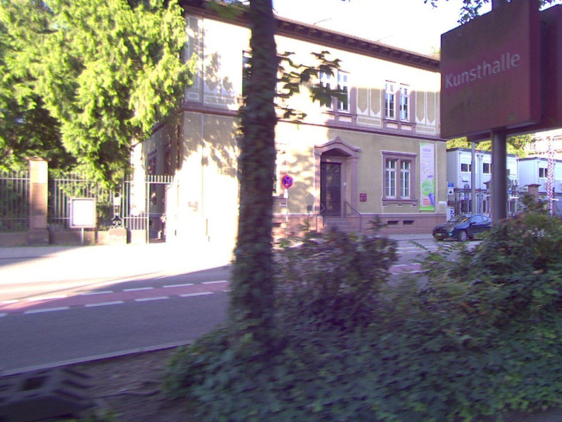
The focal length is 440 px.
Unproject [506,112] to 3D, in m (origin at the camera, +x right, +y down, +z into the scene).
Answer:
(2.34, -0.98, 4.27)

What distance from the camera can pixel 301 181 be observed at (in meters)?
22.5

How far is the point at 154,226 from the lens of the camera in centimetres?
2438

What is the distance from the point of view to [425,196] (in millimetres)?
26258

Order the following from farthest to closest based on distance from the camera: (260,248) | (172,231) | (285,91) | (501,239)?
(172,231) > (501,239) > (285,91) > (260,248)

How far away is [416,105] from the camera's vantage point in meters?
26.0

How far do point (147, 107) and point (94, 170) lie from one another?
516cm

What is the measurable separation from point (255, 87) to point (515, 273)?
9.29 ft

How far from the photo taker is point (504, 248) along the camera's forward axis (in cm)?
455

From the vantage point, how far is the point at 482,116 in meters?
4.58

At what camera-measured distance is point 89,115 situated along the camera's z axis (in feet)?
49.4

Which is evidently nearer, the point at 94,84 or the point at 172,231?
the point at 94,84

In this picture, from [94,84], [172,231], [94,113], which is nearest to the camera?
[94,84]

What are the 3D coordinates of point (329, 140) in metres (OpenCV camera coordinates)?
(2.62, -3.61, 23.09)

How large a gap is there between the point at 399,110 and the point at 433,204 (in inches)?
238

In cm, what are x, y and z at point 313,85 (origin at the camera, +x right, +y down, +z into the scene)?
(24, -87, 312)

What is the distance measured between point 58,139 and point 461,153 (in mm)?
24548

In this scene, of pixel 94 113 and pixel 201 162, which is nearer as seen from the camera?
pixel 94 113

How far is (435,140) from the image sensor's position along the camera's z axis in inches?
1046

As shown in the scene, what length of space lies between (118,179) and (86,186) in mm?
1214

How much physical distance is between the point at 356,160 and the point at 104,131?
1287cm

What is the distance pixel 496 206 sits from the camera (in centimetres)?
475

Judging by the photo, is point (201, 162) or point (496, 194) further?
point (201, 162)
